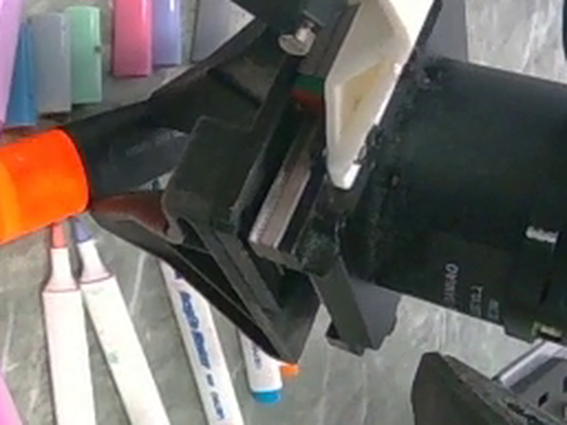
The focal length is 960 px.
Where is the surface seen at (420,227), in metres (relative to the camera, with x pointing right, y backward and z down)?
(0.029, -0.209, 0.004)

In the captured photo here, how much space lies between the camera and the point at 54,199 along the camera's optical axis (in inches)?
10.90

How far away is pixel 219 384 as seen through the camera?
355mm

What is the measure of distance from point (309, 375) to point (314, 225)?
0.775 ft

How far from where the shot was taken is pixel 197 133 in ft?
0.638

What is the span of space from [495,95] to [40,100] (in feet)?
0.468

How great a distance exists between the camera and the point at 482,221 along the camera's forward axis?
0.203 m

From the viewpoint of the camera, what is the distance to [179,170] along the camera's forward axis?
0.192m

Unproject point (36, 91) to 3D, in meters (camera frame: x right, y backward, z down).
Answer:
(-0.076, -0.288, -0.037)

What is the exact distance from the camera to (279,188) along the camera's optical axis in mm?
192

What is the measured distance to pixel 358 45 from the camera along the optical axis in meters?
0.164

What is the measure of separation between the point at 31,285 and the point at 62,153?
4.5cm

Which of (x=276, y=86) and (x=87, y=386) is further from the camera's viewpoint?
(x=87, y=386)

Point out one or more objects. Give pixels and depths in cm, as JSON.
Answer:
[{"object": "orange cap", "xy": [27, 183], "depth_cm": 26.7}]

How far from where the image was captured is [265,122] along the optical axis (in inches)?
7.52

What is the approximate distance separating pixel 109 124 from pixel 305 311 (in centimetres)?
8.7
